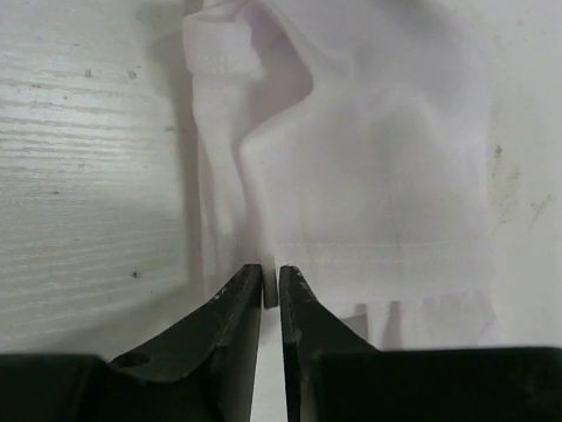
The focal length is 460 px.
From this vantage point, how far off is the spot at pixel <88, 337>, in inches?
The camera sees the spot at pixel <88, 337> at a depth of 5.2 in.
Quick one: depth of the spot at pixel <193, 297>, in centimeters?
Along the camera's viewing axis, the spot at pixel <193, 297> is 15.5 cm out.
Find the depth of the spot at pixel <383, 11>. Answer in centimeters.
The estimated depth of the spot at pixel <383, 11> from the camera is 22.1 cm.
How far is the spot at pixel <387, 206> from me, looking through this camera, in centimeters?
The camera sees the spot at pixel <387, 206> at a depth of 20.7 cm.
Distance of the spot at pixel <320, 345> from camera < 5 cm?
No
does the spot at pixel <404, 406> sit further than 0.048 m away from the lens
No
